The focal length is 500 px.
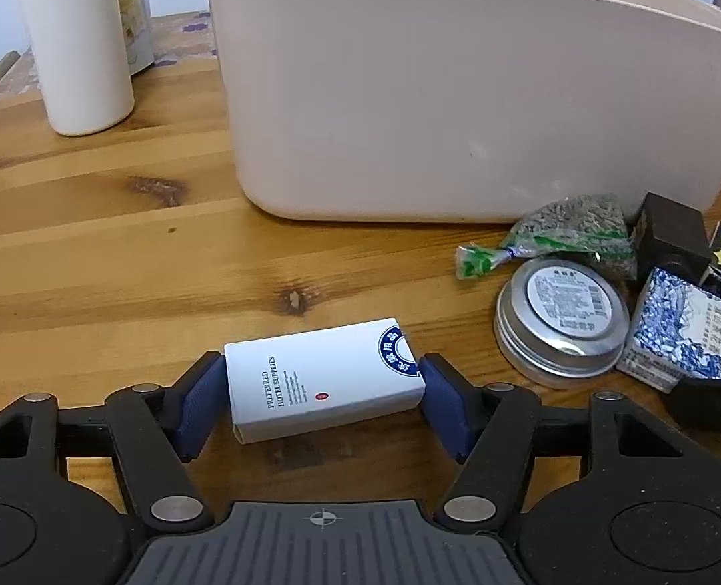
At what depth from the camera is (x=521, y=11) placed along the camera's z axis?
0.139m

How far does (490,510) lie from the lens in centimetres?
6.5

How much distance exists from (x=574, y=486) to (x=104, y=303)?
0.181m

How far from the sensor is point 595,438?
80mm

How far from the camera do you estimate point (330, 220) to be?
227 mm

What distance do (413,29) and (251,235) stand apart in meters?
0.115

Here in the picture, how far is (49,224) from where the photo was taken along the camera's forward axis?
0.711 ft

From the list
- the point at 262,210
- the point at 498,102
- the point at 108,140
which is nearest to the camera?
the point at 498,102

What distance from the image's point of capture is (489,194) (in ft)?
0.667

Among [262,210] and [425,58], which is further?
[262,210]

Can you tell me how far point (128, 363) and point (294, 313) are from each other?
0.215 feet

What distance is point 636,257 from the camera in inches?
7.65

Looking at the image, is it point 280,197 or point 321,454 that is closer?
point 321,454

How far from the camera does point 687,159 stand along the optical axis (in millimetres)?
192

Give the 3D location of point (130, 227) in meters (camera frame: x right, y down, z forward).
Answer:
(-0.109, -0.029, 0.217)

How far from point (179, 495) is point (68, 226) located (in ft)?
0.662

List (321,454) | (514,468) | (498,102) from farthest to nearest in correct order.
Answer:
(498,102), (321,454), (514,468)

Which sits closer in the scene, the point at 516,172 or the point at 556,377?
the point at 556,377

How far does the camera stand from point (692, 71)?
15.5 cm

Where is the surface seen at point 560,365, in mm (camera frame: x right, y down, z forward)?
(69, 26, 163)

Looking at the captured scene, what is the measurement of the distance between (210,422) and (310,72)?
118 millimetres

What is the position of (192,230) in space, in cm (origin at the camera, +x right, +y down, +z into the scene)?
(-7.7, -2.8, 21.9)

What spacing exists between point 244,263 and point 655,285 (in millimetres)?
171
